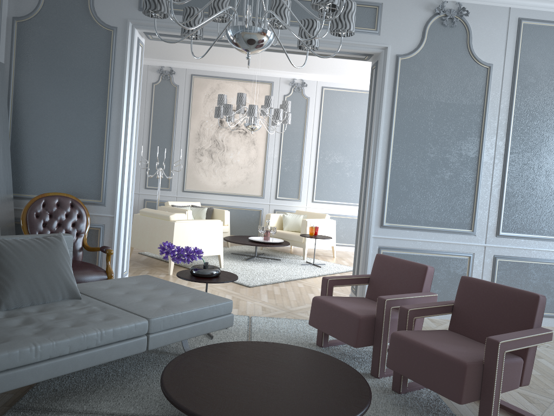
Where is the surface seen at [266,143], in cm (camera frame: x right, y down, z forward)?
(-16, -88, 758)

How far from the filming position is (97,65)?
387 cm

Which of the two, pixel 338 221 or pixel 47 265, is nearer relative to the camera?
pixel 47 265

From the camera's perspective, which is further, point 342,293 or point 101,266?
point 342,293

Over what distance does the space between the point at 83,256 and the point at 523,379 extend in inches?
128

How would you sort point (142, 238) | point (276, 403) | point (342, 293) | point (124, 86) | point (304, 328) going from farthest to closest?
point (142, 238) → point (342, 293) → point (124, 86) → point (304, 328) → point (276, 403)

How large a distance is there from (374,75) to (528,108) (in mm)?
1326

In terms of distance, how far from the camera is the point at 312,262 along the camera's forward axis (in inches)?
248

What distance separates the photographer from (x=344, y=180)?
7676mm

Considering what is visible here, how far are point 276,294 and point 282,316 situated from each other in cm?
69

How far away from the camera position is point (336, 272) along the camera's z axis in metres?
5.76

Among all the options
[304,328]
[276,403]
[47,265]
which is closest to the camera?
[276,403]

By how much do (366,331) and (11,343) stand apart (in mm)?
1753

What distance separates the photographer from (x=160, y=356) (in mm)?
2742

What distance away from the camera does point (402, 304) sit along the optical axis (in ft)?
9.01

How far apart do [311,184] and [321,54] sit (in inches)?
143

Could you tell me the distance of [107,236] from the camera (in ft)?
12.9

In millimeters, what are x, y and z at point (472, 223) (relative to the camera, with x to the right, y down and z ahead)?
(1660, 202, 4072)

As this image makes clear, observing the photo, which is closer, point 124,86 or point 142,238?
point 124,86

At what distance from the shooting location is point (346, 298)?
3.09m

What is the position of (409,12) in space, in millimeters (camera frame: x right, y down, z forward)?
(1093, -1548, 3966)

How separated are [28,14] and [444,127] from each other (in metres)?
3.49

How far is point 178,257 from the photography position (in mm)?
3128
